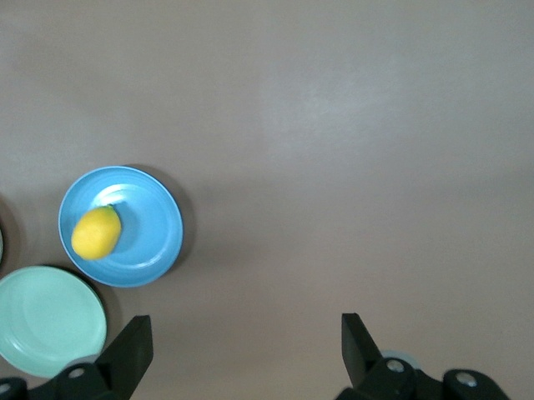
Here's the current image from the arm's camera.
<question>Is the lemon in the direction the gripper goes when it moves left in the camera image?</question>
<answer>Yes</answer>
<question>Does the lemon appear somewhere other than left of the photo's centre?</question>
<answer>No</answer>
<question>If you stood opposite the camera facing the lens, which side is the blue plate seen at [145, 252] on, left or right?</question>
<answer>Right</answer>
